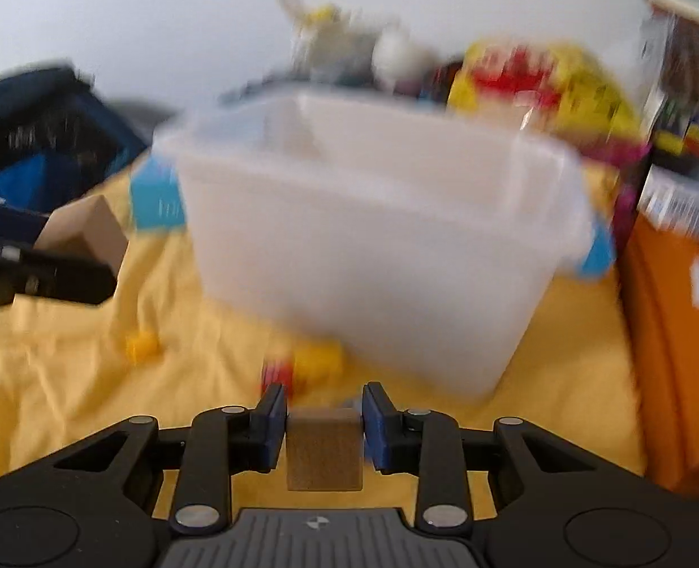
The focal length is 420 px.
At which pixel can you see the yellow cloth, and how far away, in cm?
(18, 395), 22.1 cm

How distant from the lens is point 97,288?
128 millimetres

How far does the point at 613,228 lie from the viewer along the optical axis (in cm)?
40.5

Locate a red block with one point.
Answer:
(275,373)

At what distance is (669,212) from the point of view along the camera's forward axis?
292mm

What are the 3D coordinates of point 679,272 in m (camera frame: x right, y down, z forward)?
(0.263, -0.011, 0.260)

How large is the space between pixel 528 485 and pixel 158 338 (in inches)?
11.20

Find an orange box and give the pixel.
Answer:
(697,356)

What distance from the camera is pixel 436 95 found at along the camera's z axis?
522mm

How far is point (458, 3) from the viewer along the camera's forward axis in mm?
563

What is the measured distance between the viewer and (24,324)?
0.273 meters

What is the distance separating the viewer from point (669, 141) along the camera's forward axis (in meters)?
0.350

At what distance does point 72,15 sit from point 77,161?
1.629 ft

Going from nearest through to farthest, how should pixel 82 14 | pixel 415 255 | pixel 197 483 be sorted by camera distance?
pixel 197 483 → pixel 415 255 → pixel 82 14

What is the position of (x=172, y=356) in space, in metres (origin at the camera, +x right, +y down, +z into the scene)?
(-0.125, 0.050, 0.276)

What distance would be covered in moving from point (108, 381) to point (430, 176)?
0.969ft

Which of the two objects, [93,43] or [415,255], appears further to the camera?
[93,43]

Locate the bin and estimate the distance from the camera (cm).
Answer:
(374, 254), 22.4 cm

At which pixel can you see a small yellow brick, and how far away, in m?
[141,347], 0.268 m

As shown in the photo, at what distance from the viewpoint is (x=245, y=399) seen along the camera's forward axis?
25.2cm

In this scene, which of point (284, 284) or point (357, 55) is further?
point (357, 55)

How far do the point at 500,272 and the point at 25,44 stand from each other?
1528 millimetres
